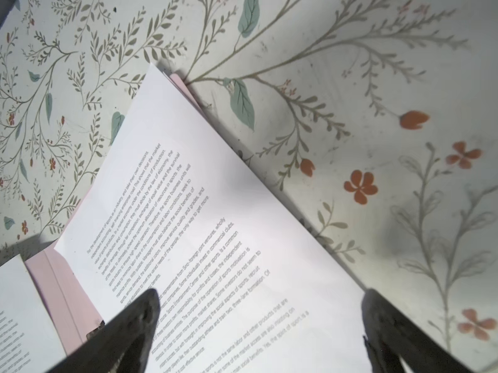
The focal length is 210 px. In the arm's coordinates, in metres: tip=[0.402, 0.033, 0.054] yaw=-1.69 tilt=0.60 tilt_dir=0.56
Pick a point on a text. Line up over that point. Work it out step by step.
Text: at (196, 208)
Going straight down, the gripper lands at: (287, 265)
Error right in the image ≈ -0.071 m
Error up in the image ≈ 0.031 m
Image right, in the arm's axes = (cos(yaw), sin(yaw)) = (cos(-1.69), sin(-1.69)) = (-0.119, -0.993)
Image up, in the arm's axes = (-sin(yaw), cos(yaw)) = (0.993, -0.119)
Move = error right · image right + error up · image up = -0.071 · (-0.119, -0.993) + 0.031 · (0.993, -0.119) = (0.039, 0.067) m
Target = tip + move = (0.402, 0.033) + (0.039, 0.067) = (0.441, 0.100) m
Length of the move = √(0.039² + 0.067²) = 0.078 m
Lined up before the move (within 0.02 m)? 0.078 ≥ 0.02, so no
